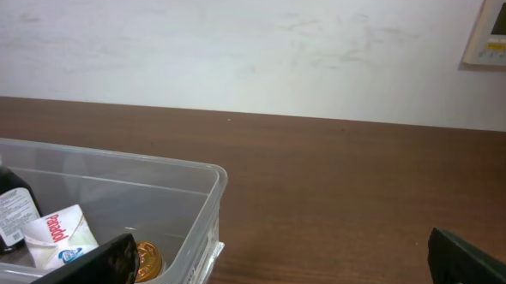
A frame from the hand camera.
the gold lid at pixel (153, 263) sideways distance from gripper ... left: 10 cm
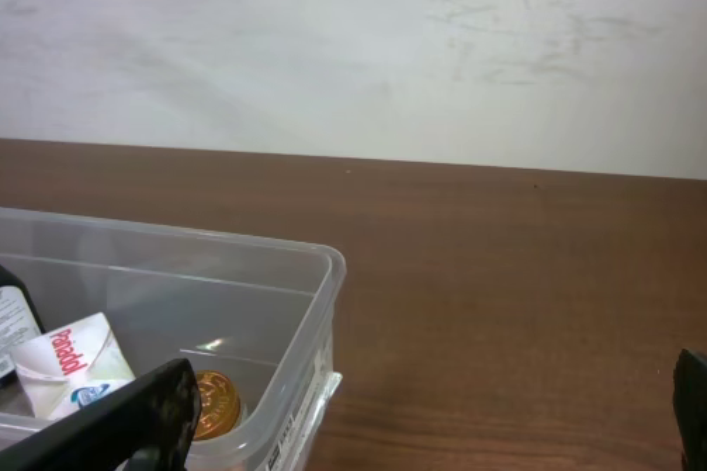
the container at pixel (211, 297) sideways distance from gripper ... left: 13 cm
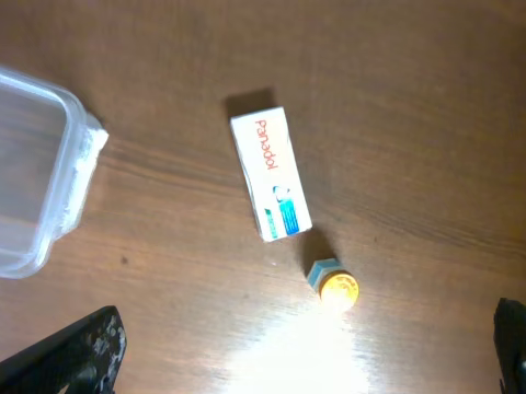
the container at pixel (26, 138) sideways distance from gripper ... left: 24 cm
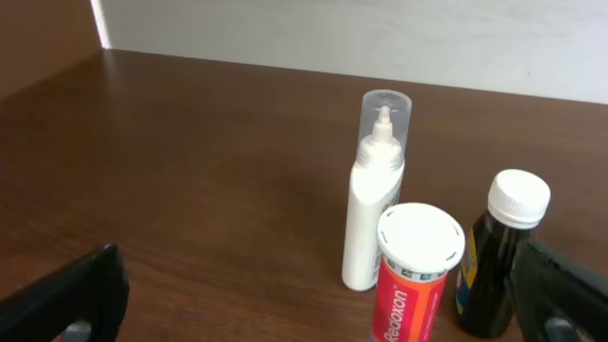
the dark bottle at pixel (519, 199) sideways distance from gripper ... right: 11 cm
